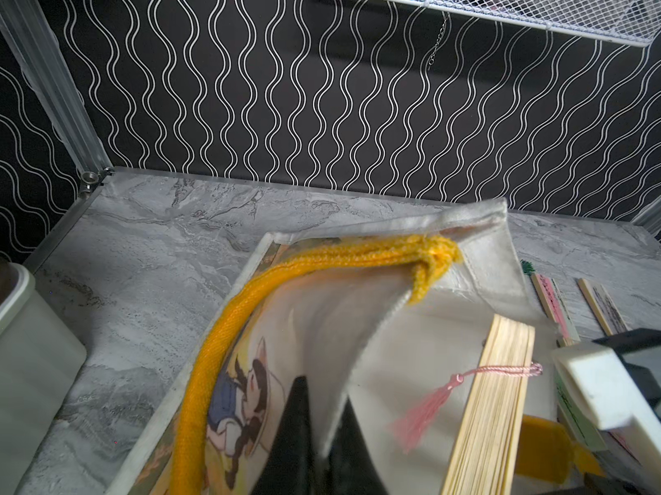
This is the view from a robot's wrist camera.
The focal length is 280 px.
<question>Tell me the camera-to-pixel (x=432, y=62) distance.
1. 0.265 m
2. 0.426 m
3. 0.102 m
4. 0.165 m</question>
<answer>2. 0.426 m</answer>
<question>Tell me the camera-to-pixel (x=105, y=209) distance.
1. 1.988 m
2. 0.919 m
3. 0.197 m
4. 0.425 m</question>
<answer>4. 0.425 m</answer>
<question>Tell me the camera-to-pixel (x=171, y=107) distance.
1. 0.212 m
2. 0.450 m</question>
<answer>2. 0.450 m</answer>
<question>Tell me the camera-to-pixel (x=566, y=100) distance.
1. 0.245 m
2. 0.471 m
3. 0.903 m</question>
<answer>2. 0.471 m</answer>
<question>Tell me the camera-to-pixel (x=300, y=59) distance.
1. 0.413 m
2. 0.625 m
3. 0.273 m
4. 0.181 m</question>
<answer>1. 0.413 m</answer>
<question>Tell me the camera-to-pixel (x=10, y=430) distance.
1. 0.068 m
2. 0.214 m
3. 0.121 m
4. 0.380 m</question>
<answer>2. 0.214 m</answer>
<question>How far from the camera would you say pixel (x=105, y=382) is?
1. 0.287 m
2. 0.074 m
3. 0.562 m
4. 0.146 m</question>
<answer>1. 0.287 m</answer>
